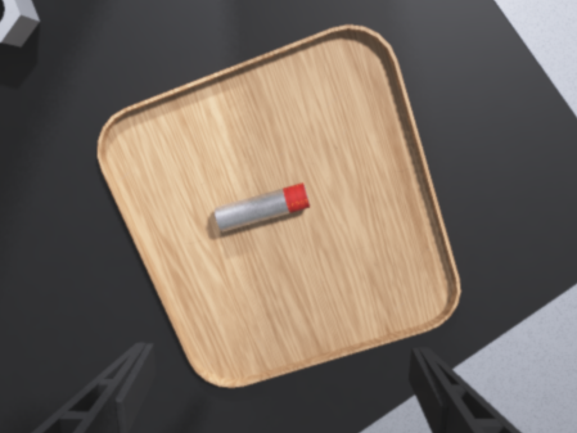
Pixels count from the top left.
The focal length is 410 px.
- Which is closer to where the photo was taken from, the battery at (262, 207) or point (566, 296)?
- the battery at (262, 207)
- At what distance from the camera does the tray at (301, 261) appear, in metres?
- about 0.310 metres
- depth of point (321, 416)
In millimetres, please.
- about 347 millimetres
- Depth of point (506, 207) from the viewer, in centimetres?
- about 30.0 centimetres
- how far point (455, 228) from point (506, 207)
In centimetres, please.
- about 3.9 centimetres
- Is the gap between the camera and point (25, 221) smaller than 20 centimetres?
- no
